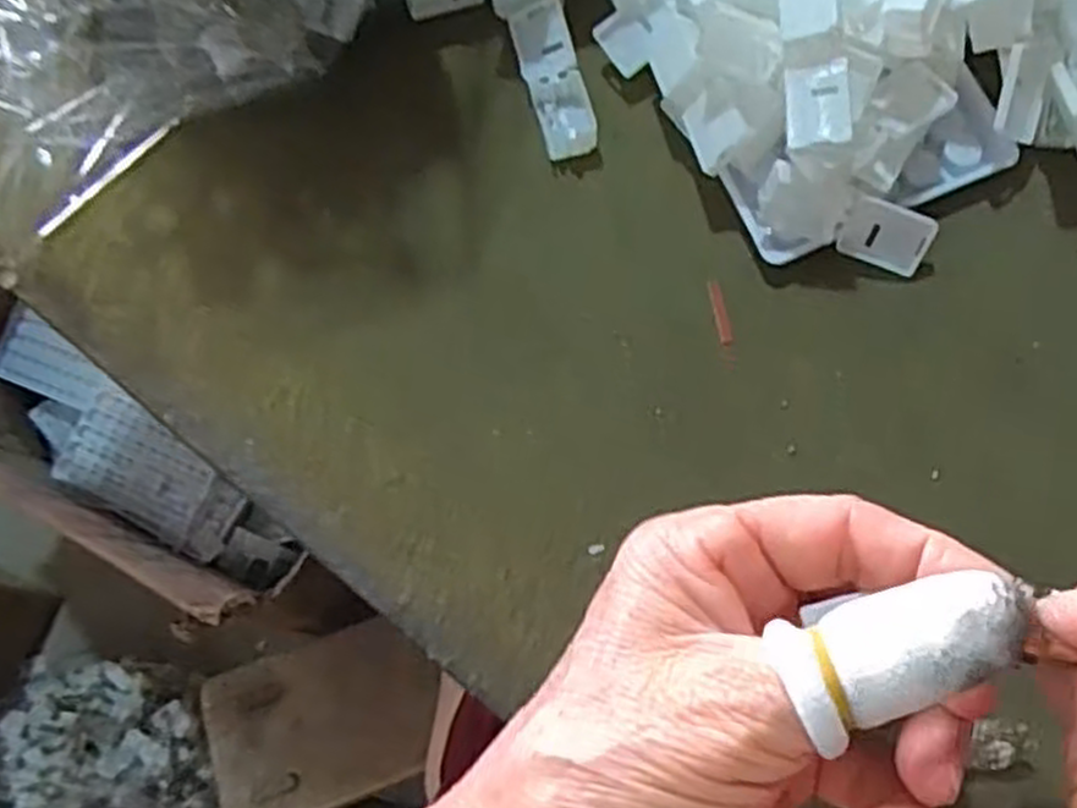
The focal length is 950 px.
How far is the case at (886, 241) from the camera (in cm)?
30.3
